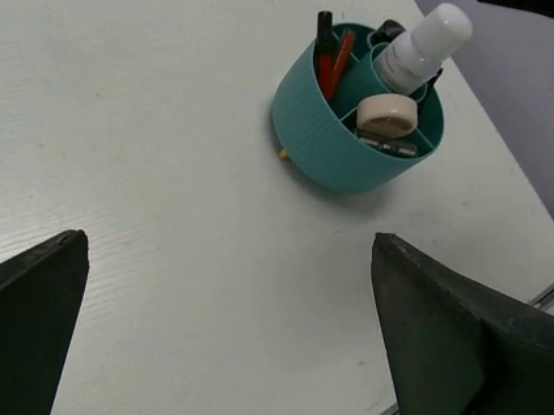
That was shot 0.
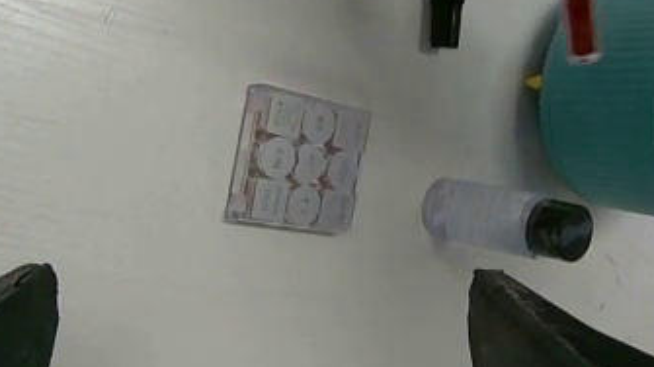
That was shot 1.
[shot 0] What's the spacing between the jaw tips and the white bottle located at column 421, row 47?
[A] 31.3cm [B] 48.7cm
[A] 31.3cm
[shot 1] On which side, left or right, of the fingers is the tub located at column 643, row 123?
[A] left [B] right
[B] right
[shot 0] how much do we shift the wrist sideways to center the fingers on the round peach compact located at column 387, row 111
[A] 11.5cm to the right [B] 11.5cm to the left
[A] 11.5cm to the right
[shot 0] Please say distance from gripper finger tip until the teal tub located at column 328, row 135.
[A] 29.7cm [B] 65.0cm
[A] 29.7cm
